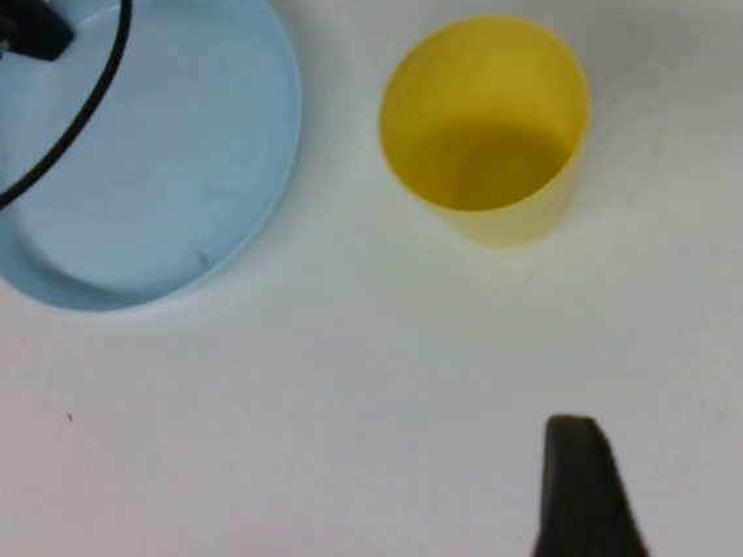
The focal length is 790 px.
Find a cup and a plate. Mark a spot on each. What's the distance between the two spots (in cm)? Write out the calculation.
Cup: at (485, 127), depth ≈ 35.6 cm
Plate: at (144, 141), depth ≈ 41.5 cm
Difference in the image plane ≈ 17.3 cm
Depth difference = 41.5 - 35.6 = 5.9 cm
Straight-line distance = sqrt(difference in the image plane^2 + depth difference^2) = sqrt(17.3^2 + 5.9^2) = 18.3 cm
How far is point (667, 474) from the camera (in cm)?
32.1
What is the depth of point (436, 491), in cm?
34.1
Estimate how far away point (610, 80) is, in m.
0.364
